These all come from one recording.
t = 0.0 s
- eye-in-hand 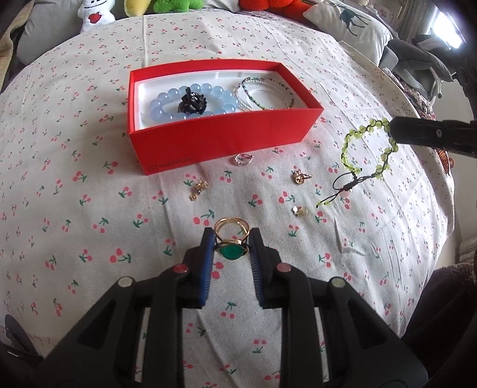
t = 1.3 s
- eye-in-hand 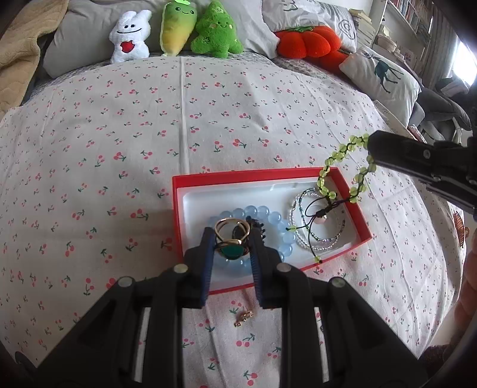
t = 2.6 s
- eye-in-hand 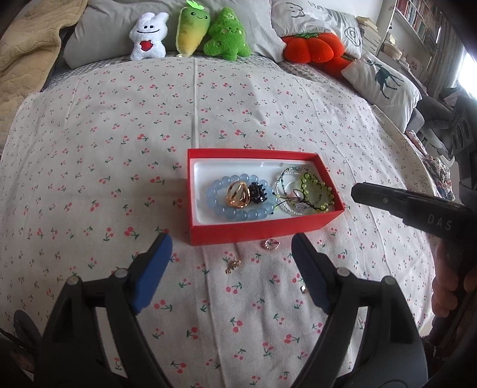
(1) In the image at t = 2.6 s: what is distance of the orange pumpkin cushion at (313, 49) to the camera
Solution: 56.0 cm
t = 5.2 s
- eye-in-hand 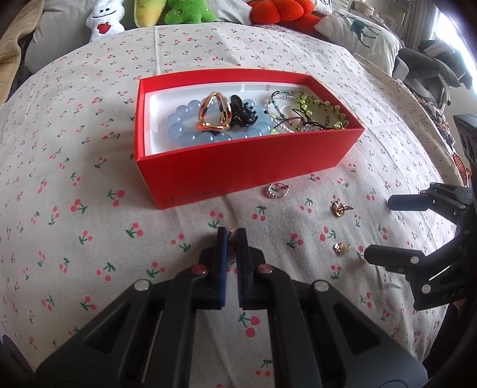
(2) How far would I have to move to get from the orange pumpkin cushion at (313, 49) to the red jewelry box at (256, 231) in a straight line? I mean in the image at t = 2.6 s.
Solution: 81.0 cm
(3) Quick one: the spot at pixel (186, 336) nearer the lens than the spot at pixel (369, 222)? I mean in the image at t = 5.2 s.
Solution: yes
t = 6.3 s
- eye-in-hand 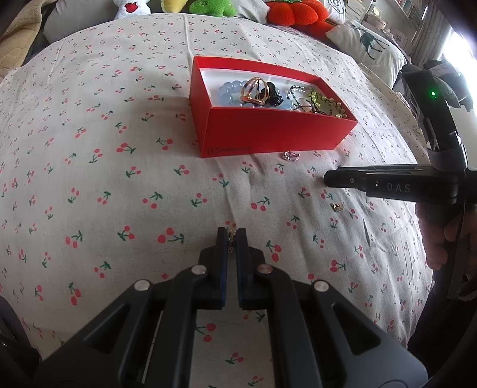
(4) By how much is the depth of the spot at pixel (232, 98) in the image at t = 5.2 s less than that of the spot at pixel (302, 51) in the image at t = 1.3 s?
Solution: 43.1 cm
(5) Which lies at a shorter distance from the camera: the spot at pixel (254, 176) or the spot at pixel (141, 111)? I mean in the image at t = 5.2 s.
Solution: the spot at pixel (141, 111)
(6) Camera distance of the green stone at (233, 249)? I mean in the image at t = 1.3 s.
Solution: 11.6 cm
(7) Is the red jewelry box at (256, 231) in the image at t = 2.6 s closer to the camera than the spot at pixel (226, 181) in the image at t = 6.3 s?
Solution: no
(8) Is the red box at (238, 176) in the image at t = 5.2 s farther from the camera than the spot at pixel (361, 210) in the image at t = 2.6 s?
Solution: no
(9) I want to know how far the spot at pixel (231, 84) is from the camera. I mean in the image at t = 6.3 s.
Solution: 15.8 cm
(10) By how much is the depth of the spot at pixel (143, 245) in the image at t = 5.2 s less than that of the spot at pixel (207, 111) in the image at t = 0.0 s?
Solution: 4.1 cm
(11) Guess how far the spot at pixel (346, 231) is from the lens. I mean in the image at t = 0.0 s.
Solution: 15.6 cm
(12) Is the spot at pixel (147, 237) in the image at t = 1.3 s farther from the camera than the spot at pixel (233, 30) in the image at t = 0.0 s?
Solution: no
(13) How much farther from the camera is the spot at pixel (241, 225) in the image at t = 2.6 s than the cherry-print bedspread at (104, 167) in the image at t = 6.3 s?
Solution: 3.5 cm
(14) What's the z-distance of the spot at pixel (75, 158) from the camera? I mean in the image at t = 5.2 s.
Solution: 12.8 cm
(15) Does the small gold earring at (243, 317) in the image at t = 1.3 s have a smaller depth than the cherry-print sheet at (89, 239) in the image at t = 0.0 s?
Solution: no
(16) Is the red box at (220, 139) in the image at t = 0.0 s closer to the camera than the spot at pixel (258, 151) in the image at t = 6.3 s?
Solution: yes
